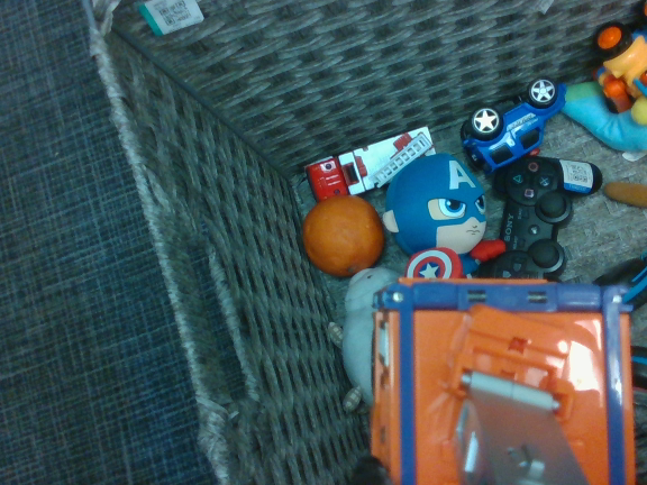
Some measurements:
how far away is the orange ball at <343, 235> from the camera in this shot 35 centimeters
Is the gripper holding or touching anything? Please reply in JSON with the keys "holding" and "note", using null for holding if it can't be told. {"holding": null, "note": "An orange and blue piece with a silver part is close to the camera, but no clear grasp is visible."}
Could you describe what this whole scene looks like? A grey woven basket holds a mix of toys and other items, including a Captain America figure, a blue toy car, a red and white fire truck, a black game controller and a round orange object. A large orange and blue piece with a silver part fills the lower right of the view. Dark blue-grey fabric is visible outside the basket on the left.
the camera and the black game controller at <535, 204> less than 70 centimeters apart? Yes
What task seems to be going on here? It looks like a gripper may be picking items from, or placing them into, a basket of toys, though the photo alone doesn't confirm which.
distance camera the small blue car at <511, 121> 35 centimeters
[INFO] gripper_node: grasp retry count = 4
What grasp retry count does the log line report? The log line reports a grasp retry count of 4.
